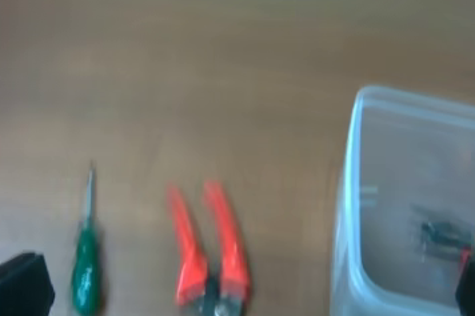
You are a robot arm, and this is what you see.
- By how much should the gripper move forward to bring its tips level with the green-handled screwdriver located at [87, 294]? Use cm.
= 13.7
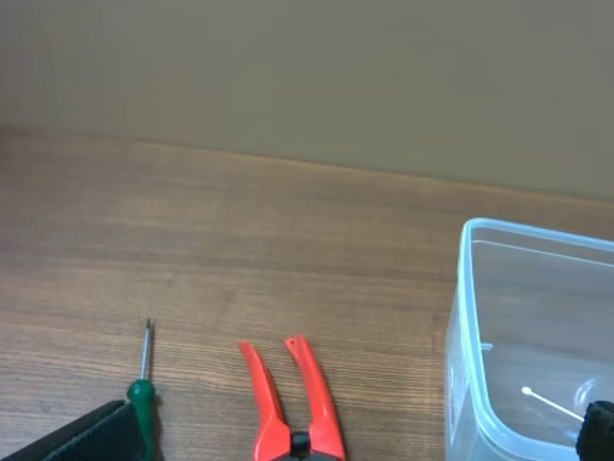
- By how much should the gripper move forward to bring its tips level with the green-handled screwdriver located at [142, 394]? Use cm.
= 14.0
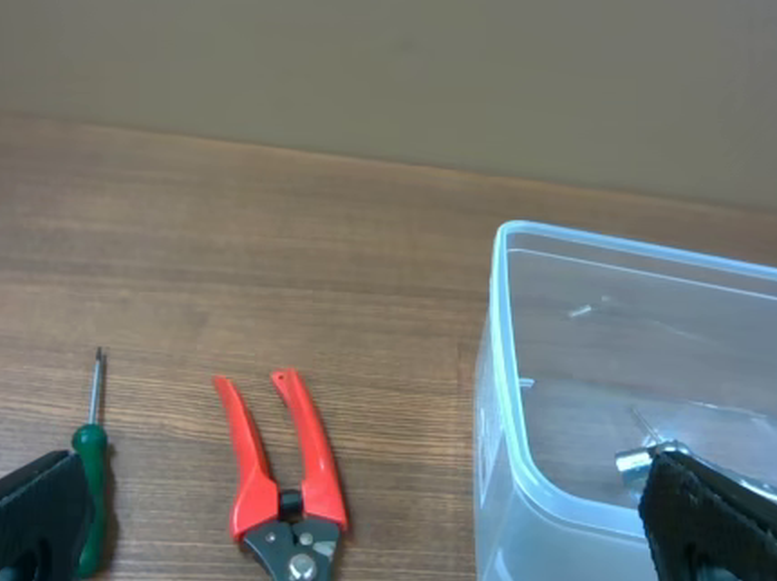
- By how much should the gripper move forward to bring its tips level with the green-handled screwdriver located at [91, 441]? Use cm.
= 14.1
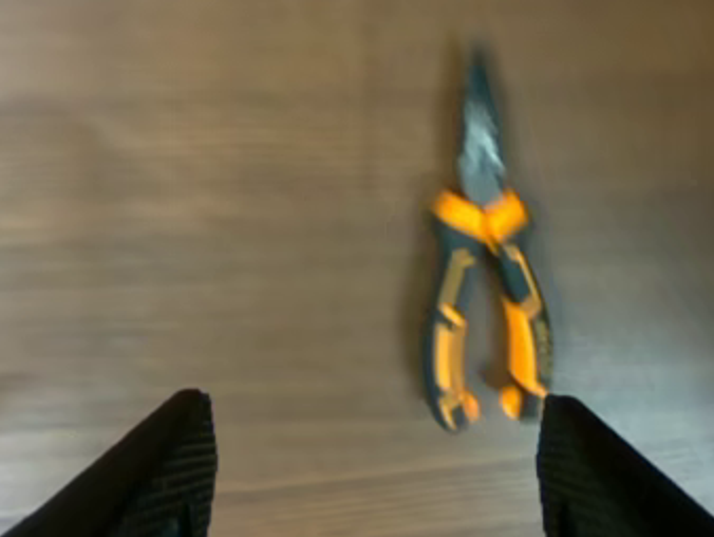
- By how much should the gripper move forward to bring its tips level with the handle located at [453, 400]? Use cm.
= 15.4
